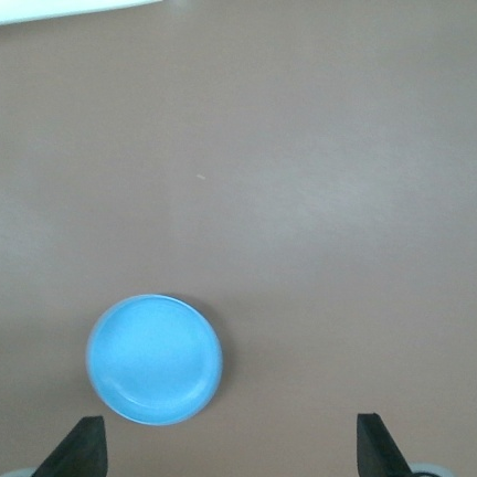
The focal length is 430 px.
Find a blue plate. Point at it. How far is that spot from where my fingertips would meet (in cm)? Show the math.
Where the fingertips would meet: pixel (231, 422), depth ≈ 16.4 cm
Blue plate: pixel (155, 358), depth ≈ 65.6 cm
Forward = object depth - fingertip depth = 65.6 - 16.4 = 49.2 cm
Right of the fingertips ≈ -15.0 cm
Down from the fingertips ≈ 8.1 cm
Straight-line distance = sqrt(forward^2 + right^2 + down^2) = sqrt(49.2^2 + (-15.0)^2 + 8.1^2) = 52.1 cm
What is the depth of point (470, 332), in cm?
65.0
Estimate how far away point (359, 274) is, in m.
0.646
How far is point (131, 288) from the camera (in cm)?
65.4
